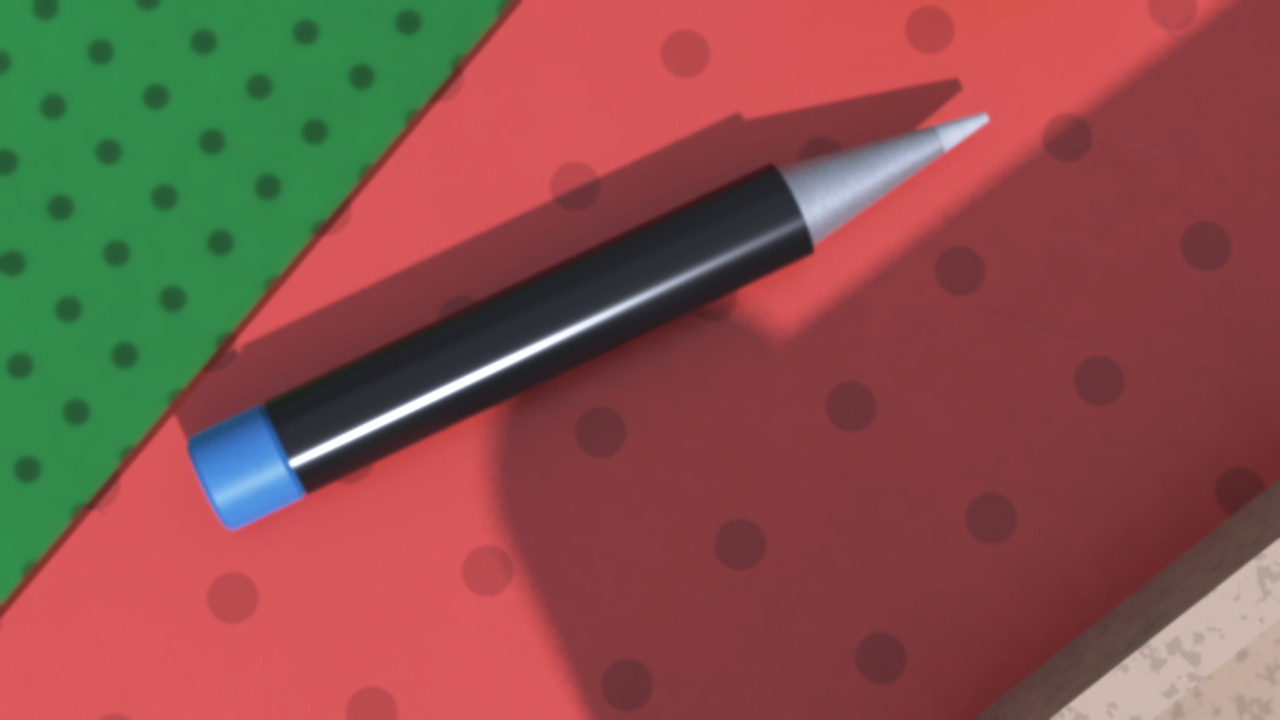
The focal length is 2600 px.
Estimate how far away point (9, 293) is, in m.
1.137
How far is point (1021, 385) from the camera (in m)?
0.439
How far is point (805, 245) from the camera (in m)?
0.428
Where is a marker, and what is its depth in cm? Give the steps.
Pixel: (547, 324)
Endpoints: (202, 488), (985, 115)
Size in the image = √((985 − 202)² + (488 − 115)²) = 867 px
Actual size ≈ 14.3 cm
Distance from the camera = focal length × actual size / size in the image = 2600 × 14.3 / 867 = 42.9 cm
